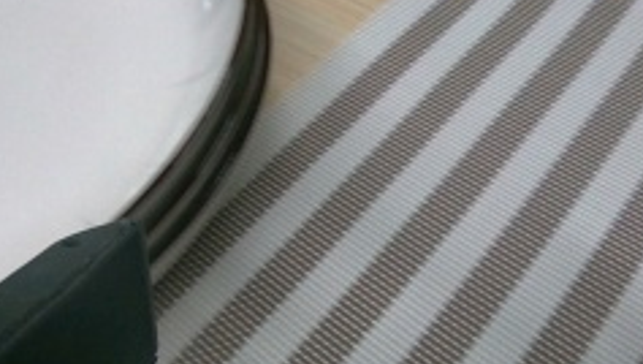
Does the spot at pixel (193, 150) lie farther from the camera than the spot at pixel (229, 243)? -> No.
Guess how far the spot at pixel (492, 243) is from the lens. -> I'd say 15.6 centimetres.
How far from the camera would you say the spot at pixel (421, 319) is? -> Approximately 14.8 centimetres.
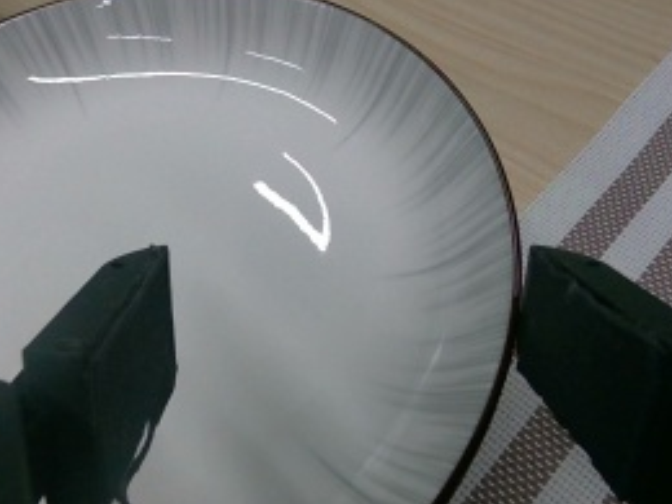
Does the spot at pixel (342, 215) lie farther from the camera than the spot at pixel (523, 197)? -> No.
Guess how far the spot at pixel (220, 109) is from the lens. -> I'd say 17.2 centimetres.
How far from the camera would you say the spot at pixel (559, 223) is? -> Approximately 17.6 centimetres.
